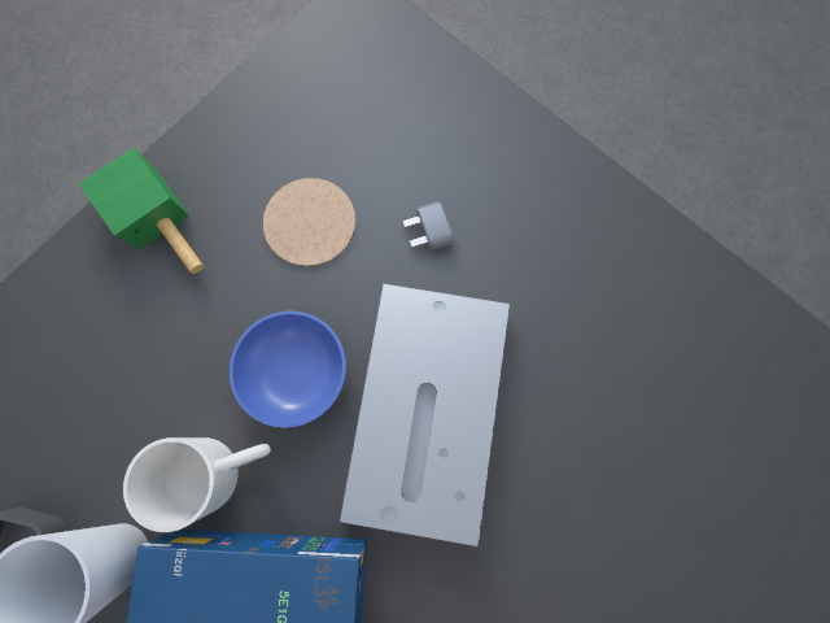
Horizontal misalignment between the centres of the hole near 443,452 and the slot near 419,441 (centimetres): 2.4 centimetres
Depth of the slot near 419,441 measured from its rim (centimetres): 1.8 centimetres
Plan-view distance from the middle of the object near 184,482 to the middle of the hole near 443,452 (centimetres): 22.6 centimetres
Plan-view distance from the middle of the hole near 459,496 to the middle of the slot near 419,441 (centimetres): 5.8 centimetres
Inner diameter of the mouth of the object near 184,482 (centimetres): 6.7 centimetres
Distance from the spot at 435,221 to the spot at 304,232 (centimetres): 13.4 centimetres
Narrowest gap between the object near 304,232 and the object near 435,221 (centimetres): 4.9 centimetres
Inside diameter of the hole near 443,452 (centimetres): 0.9 centimetres
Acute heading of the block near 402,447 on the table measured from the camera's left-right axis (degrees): 81°
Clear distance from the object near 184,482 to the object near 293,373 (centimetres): 1.6 centimetres
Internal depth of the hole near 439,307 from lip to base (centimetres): 0.4 centimetres
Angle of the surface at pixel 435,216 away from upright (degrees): 90°
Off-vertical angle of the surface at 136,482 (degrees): 2°
